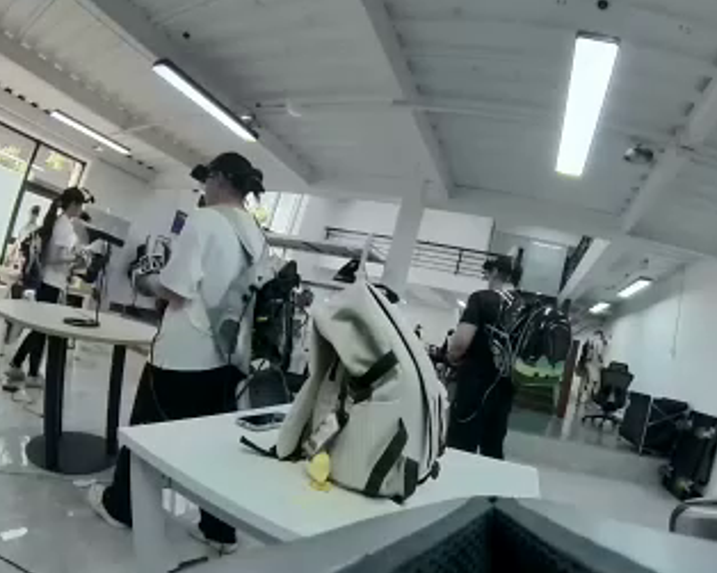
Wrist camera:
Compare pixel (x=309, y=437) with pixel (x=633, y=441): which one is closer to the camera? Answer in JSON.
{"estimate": "pixel (x=309, y=437)"}
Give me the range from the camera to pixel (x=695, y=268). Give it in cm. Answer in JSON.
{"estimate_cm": 284}
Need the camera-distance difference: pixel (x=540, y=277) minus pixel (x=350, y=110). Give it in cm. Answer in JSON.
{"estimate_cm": 118}
